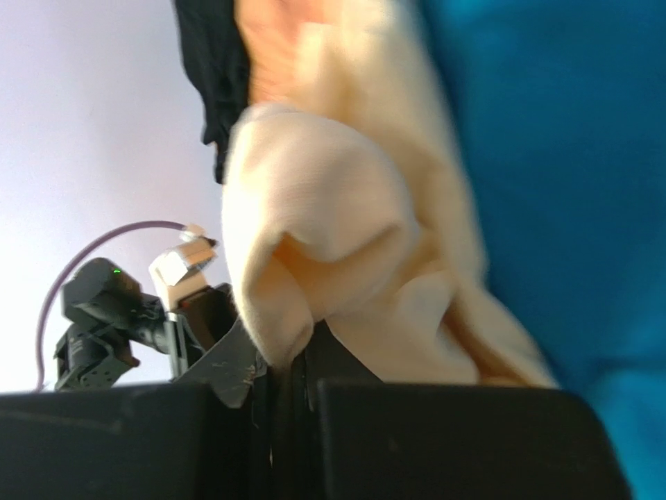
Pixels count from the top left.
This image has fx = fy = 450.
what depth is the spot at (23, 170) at 72cm.
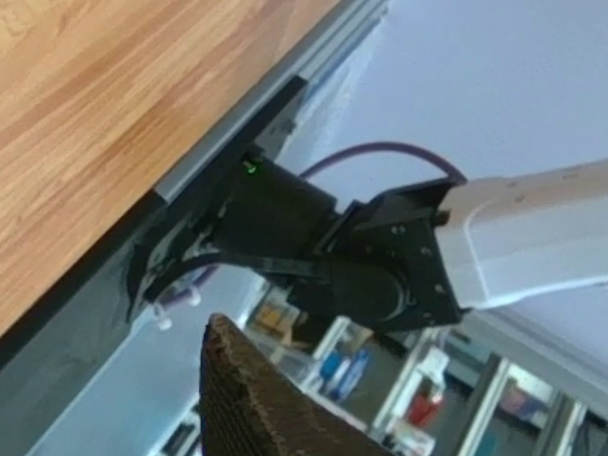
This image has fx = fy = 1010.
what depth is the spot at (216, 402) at 12cm.
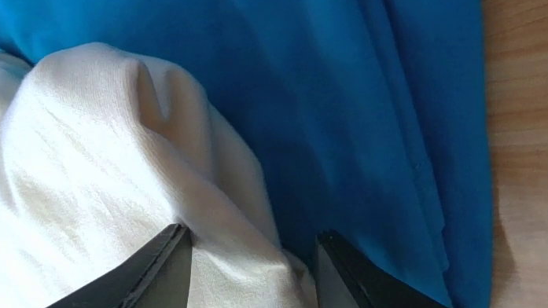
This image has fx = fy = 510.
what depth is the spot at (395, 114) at 13cm.
